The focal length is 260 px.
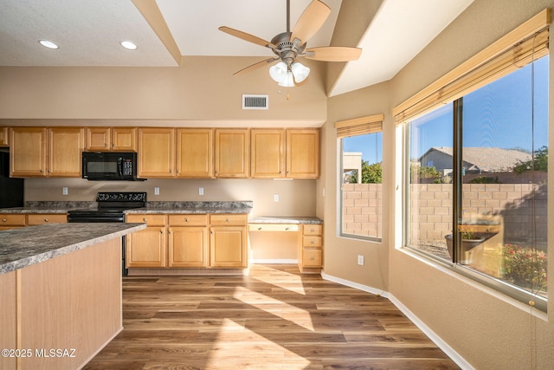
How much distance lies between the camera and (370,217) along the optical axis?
123 inches

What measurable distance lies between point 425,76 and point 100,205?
15.2ft

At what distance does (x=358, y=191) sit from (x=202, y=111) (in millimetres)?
2347

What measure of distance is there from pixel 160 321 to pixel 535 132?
3.12m

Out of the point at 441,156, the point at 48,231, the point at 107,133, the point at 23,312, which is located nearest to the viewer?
the point at 23,312

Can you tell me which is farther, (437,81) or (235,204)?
(235,204)

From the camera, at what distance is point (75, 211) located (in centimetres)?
351

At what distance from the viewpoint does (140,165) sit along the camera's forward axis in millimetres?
3750

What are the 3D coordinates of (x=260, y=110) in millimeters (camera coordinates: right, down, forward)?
(-231, -1020, 3496)

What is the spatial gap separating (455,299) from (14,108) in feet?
17.7

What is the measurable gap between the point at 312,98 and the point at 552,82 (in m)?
2.50

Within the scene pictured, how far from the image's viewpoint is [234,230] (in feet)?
11.8

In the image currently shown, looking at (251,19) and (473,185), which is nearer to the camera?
(473,185)

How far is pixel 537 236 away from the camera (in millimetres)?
1386

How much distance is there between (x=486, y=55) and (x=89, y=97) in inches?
168

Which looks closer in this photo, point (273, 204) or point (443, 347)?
point (443, 347)

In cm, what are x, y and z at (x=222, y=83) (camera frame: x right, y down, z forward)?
(-75, -138, 349)

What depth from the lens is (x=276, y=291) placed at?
10.0ft

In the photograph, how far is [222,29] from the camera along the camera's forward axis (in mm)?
1742

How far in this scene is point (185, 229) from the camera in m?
3.59

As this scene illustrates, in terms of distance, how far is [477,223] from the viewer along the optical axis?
183cm

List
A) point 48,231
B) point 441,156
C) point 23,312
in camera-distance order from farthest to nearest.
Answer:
point 441,156 → point 48,231 → point 23,312

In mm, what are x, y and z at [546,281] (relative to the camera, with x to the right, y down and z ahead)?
(1392, 496, 1316)
